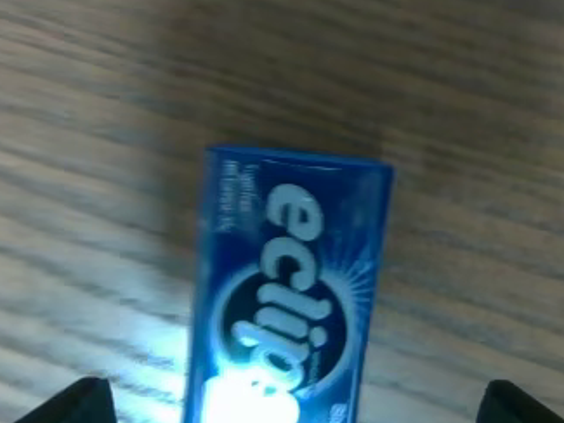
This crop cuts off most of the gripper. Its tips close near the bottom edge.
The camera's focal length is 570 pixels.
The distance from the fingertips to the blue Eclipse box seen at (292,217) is 3.7 centimeters.
